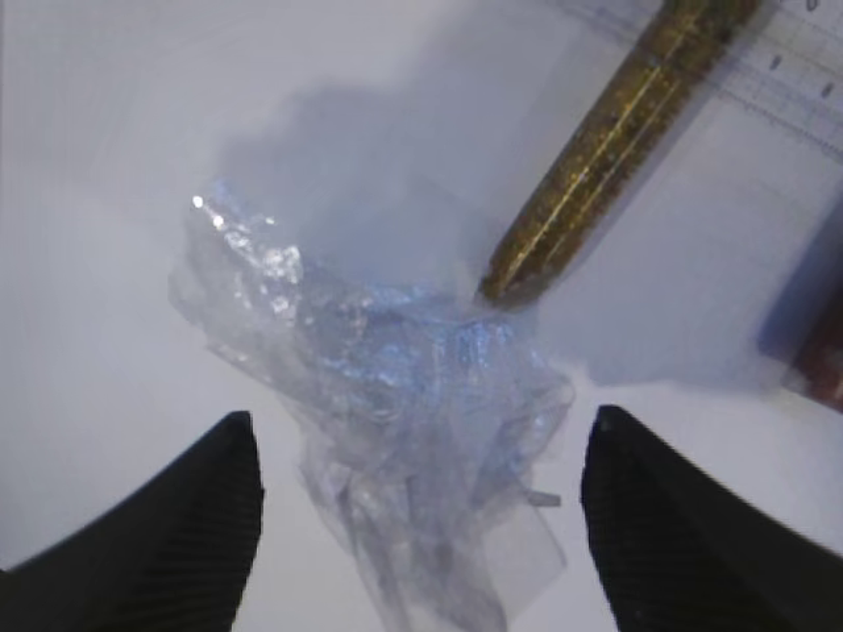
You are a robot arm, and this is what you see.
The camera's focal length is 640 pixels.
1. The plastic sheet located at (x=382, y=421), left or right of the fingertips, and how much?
That's 0.8 cm to the left.
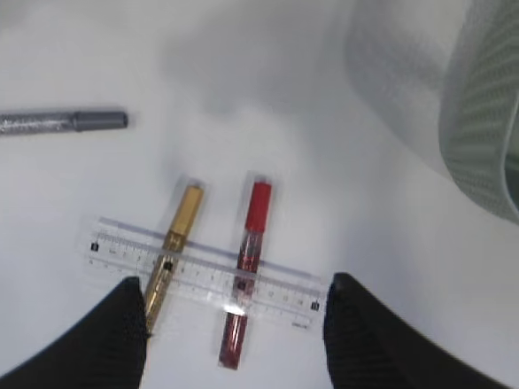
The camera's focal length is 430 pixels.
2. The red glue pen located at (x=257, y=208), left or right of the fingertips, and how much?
That's 1.9 cm to the right.
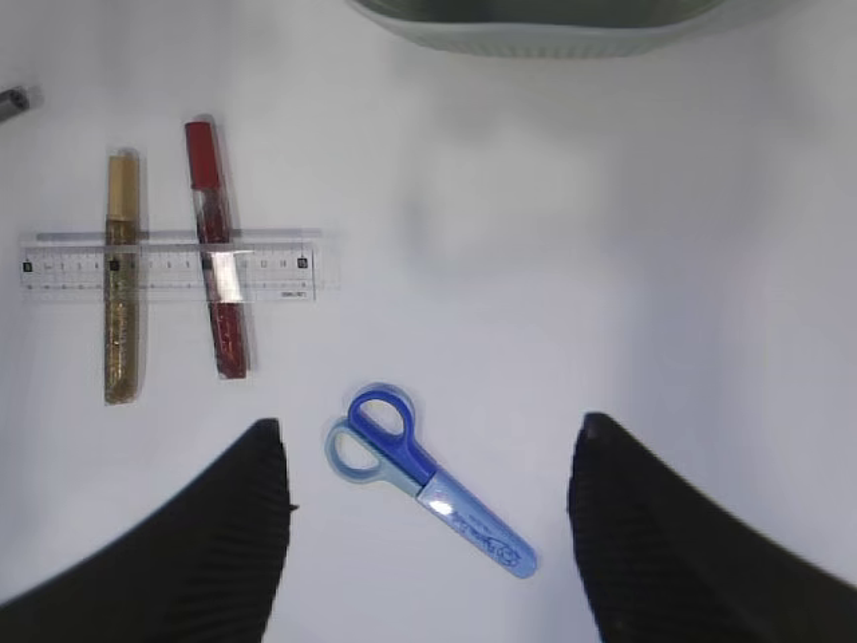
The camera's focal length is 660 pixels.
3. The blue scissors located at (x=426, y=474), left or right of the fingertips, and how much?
That's 0.3 cm to the right.
